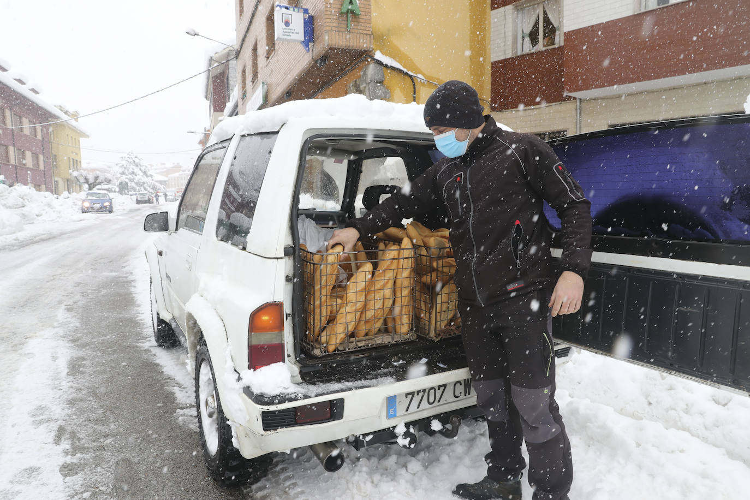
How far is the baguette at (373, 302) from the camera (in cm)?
251.2
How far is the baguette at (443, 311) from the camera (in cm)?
267.8
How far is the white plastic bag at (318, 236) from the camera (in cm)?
293.8
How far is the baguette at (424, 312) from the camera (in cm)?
271.1
